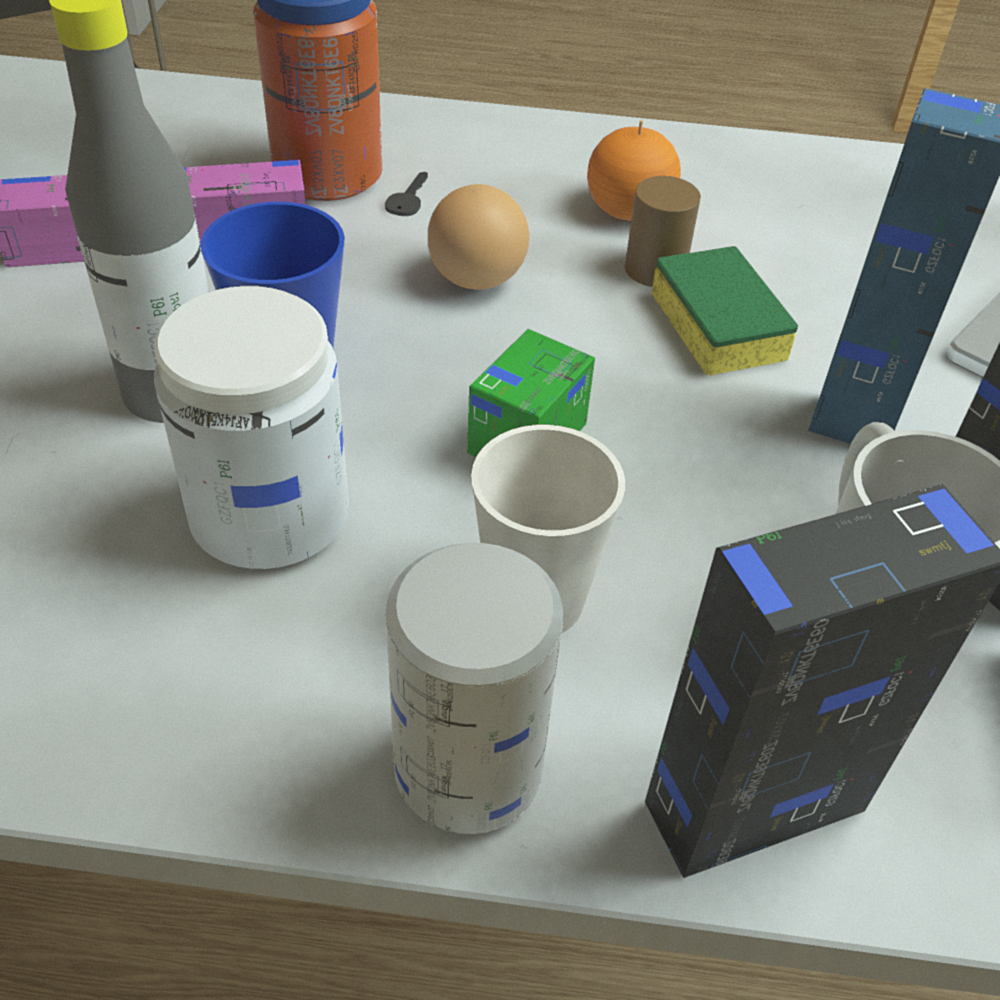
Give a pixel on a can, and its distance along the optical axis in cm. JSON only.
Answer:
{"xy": [471, 683], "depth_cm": 39.5}

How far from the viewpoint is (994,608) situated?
579 millimetres

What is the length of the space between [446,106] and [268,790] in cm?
61.6

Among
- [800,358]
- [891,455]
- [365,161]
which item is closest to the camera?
[891,455]

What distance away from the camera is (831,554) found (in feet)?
1.207

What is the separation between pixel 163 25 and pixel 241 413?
110.02 inches

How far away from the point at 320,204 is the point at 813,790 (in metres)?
0.548

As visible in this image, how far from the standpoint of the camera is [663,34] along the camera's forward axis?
2.991 metres

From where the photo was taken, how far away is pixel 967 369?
709 millimetres

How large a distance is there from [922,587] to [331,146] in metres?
0.555

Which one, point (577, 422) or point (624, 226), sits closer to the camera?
point (577, 422)

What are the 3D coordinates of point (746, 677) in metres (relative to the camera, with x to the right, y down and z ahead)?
(0.081, 0.059, 0.370)

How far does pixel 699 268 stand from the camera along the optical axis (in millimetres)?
723

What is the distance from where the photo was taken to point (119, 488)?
2.005ft

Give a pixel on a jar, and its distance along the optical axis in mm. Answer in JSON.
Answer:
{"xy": [254, 425], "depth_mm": 499}

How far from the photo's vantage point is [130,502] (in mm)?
604

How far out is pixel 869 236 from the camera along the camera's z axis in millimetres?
809

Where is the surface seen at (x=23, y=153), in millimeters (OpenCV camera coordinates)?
(-356, -259, 837)

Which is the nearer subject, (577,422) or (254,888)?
(254,888)
